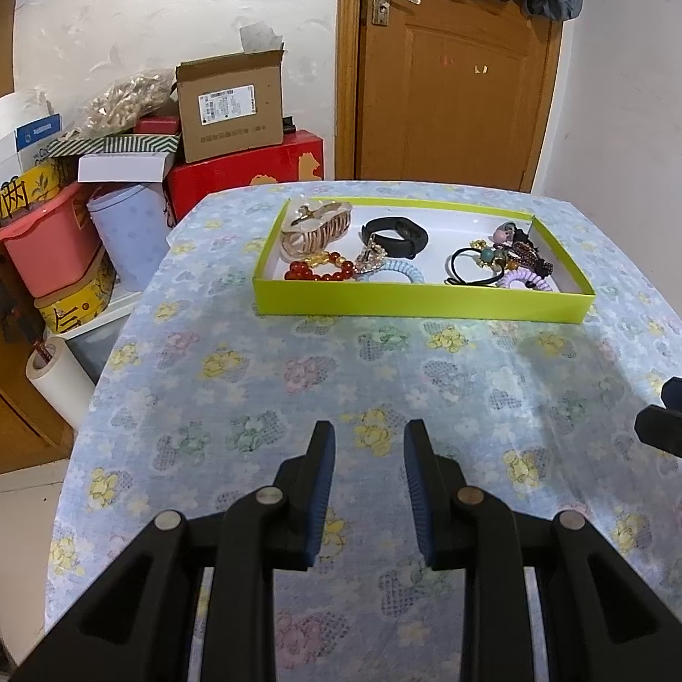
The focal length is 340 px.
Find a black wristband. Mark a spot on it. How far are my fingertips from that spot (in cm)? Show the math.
Where the fingertips would meet: at (367, 430), depth ≈ 13.1 cm
Black wristband: at (414, 240), depth ≈ 30.2 cm
Forward = object depth - fingertip depth = 30.2 - 13.1 = 17.1 cm
Right of the fingertips ≈ 4.3 cm
Down from the fingertips ≈ -12.8 cm
Total distance = sqrt(forward^2 + right^2 + down^2) = sqrt(17.1^2 + 4.3^2 + (-12.8)^2) = 21.8 cm
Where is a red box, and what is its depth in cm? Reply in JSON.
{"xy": [296, 160], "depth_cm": 75.6}
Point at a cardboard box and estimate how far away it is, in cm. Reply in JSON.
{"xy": [229, 98], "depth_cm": 57.6}
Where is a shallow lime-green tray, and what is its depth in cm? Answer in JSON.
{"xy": [275, 295], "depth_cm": 24.0}
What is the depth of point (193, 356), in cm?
22.0
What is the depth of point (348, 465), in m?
0.17
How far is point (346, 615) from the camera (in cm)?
11.8
